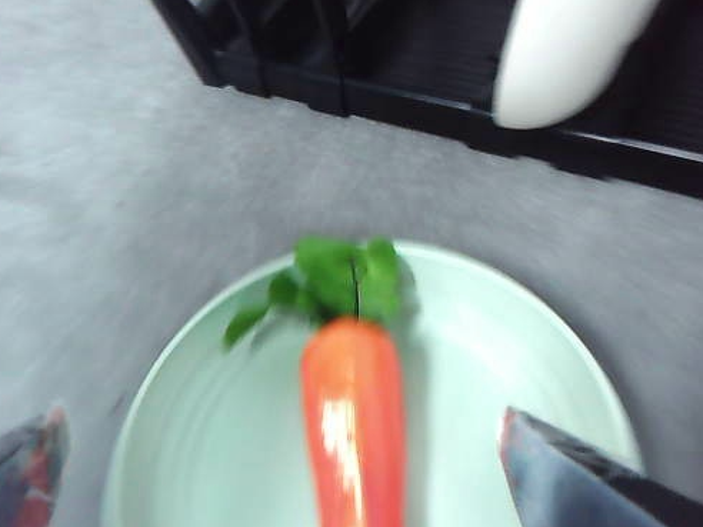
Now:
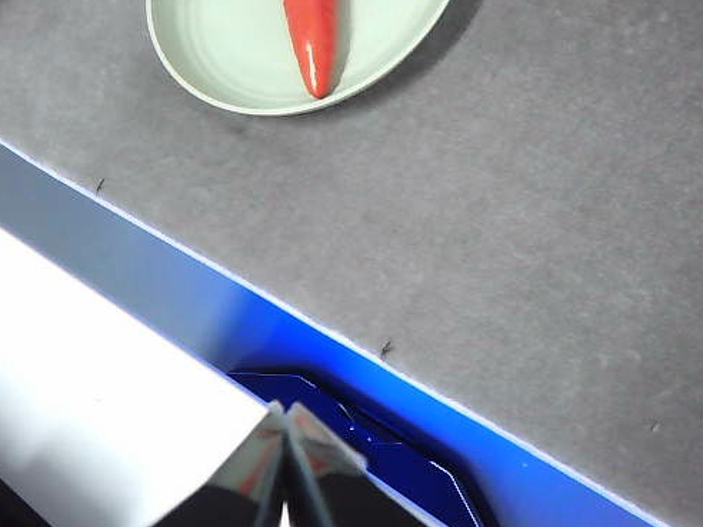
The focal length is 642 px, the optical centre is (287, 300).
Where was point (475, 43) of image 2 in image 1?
out of view
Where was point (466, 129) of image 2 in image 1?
out of view
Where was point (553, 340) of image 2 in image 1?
out of view
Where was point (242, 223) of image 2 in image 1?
out of view
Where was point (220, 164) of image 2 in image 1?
out of view
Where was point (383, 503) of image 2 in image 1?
on the gripper
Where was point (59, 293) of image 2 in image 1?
out of view
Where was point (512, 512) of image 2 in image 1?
out of view
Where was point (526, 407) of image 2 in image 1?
out of view
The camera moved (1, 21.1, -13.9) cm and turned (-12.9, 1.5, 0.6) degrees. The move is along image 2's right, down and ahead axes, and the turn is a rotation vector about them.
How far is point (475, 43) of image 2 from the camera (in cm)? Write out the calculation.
Same point in image 1: out of view, so can't triangulate
Depth ≈ 35.7 cm
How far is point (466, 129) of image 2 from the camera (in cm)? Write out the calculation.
Same point in image 1: out of view, so can't triangulate
Depth ≈ 34.9 cm
